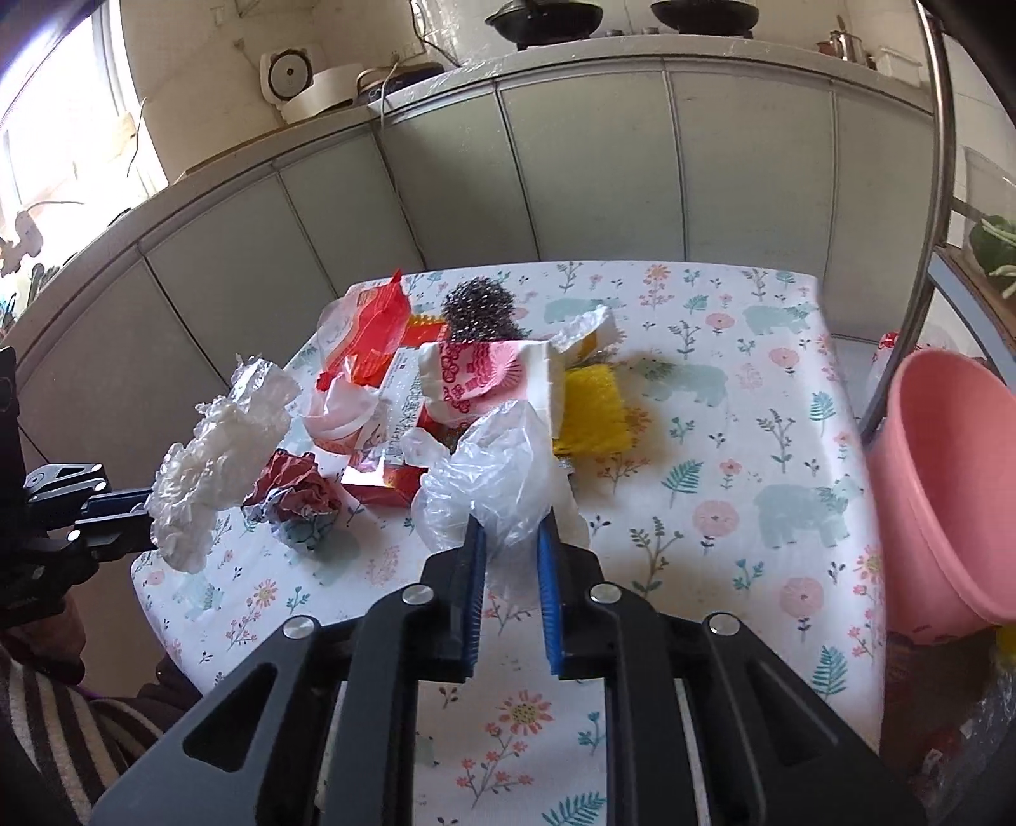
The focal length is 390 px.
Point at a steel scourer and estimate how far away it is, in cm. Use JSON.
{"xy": [479, 311], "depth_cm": 24.3}
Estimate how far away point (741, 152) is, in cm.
59.8
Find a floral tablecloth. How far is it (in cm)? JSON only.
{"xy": [730, 459], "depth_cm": 18.7}
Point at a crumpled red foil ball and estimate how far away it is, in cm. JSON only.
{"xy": [292, 495], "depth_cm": 18.6}
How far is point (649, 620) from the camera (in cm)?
6.9
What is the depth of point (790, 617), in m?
0.121
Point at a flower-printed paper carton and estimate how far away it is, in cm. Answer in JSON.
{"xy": [483, 374], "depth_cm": 21.1}
